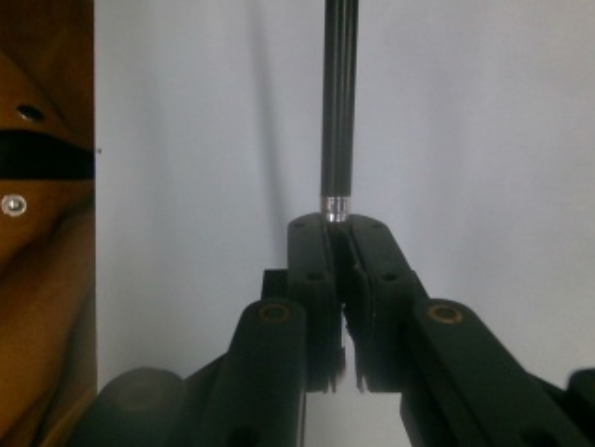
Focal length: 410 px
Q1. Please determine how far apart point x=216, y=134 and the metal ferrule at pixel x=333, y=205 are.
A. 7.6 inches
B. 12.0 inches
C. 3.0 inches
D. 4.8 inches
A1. D. 4.8 inches

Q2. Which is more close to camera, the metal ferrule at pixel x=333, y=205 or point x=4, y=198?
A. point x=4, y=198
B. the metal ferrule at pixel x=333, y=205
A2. B. the metal ferrule at pixel x=333, y=205

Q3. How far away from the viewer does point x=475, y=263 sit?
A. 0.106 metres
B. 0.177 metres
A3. B. 0.177 metres

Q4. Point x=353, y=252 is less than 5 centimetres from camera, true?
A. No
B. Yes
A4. A. No

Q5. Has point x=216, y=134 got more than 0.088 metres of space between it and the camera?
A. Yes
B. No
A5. A. Yes

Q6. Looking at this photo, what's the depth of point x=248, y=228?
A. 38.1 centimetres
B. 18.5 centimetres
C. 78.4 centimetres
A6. B. 18.5 centimetres

